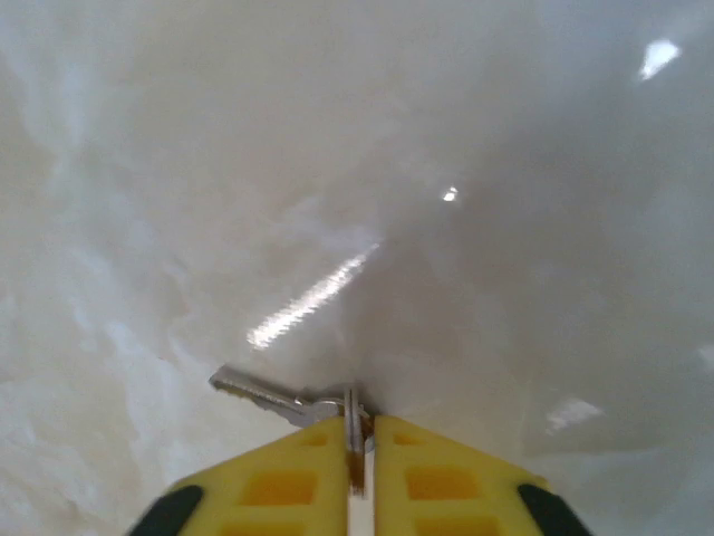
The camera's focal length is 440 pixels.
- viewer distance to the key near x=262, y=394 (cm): 9.9
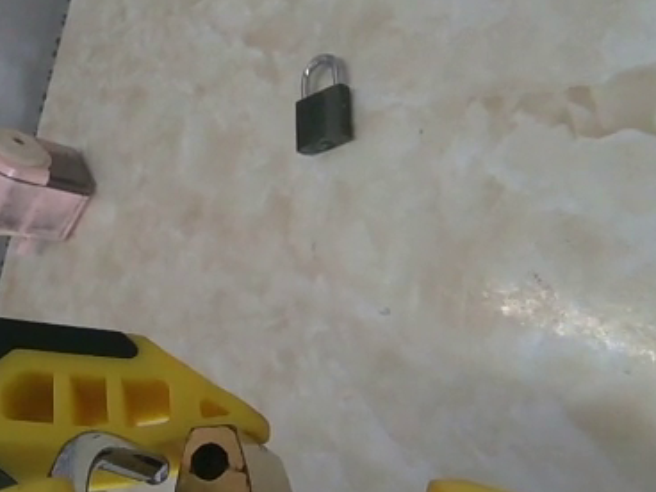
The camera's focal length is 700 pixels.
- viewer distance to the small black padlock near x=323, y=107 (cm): 35.9
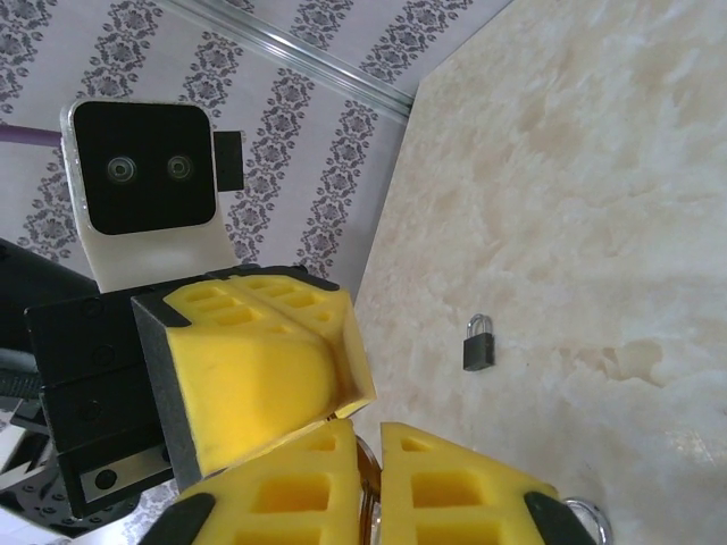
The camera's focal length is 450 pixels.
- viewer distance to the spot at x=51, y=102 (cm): 66.9
